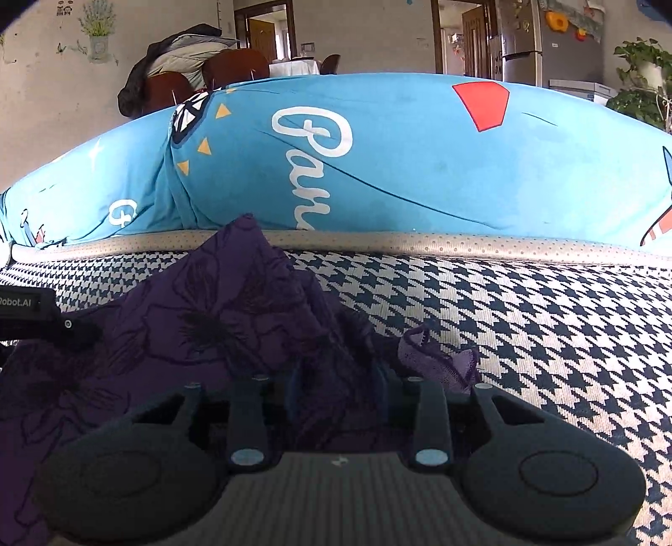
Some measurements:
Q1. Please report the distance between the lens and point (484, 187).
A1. approximately 26.9 centimetres

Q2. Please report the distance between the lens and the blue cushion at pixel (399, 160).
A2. approximately 27.7 centimetres

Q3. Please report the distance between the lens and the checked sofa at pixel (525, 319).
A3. approximately 19.6 centimetres

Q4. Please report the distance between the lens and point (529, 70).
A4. approximately 138.8 centimetres

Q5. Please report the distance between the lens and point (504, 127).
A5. approximately 24.5 centimetres

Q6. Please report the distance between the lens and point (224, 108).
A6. approximately 29.2 centimetres

